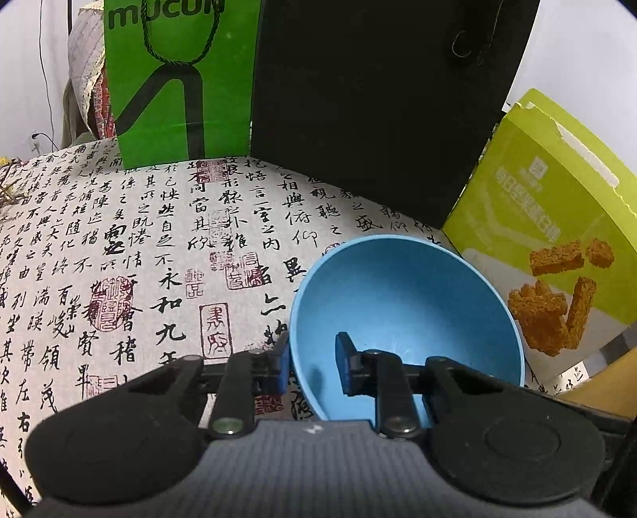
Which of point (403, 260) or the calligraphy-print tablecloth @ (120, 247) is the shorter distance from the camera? point (403, 260)
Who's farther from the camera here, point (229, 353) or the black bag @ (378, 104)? black bag @ (378, 104)
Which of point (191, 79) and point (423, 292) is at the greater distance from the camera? point (191, 79)
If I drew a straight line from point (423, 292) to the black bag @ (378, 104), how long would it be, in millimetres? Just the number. 188
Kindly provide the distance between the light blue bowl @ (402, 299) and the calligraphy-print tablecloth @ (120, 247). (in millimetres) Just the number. 260
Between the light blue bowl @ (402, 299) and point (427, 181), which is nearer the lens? light blue bowl @ (402, 299)
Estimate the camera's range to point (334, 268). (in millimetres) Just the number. 187
